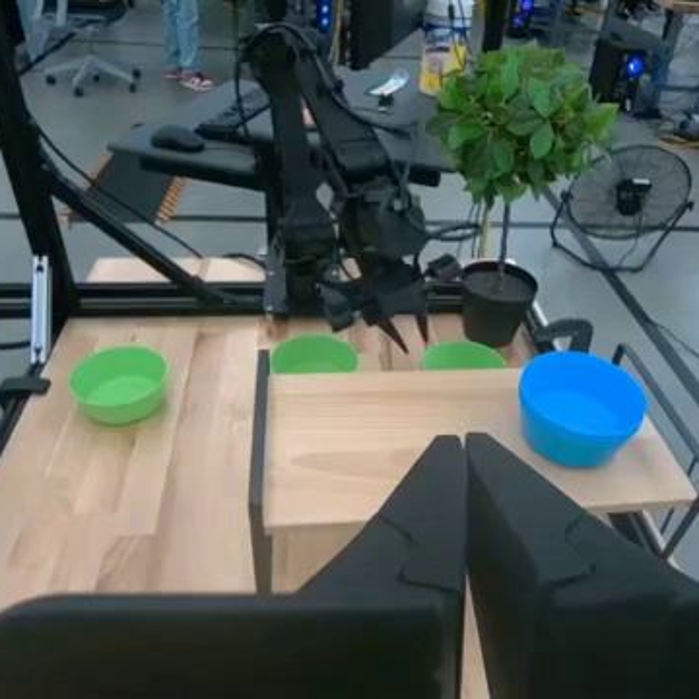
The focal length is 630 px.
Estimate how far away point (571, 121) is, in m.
0.739
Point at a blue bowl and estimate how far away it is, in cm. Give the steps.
Pixel: (585, 399)
Edges: (521, 409), (645, 409)
Size in pixels = 645 - 521 = 124 px
True size ~ 11.4 cm
Depth = focal length * true size / size in pixels = 630 * 11.4 / 124 = 57.9 cm
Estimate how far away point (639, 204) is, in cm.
280.7
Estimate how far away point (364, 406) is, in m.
0.638
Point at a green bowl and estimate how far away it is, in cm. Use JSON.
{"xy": [119, 379], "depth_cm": 82.9}
